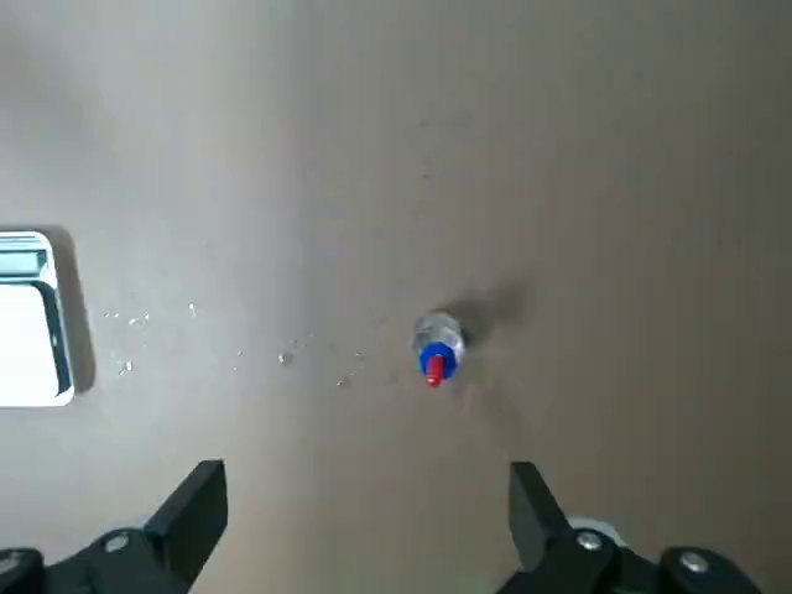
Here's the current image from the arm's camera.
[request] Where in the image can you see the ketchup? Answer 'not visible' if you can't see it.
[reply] not visible
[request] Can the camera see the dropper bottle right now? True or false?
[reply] True
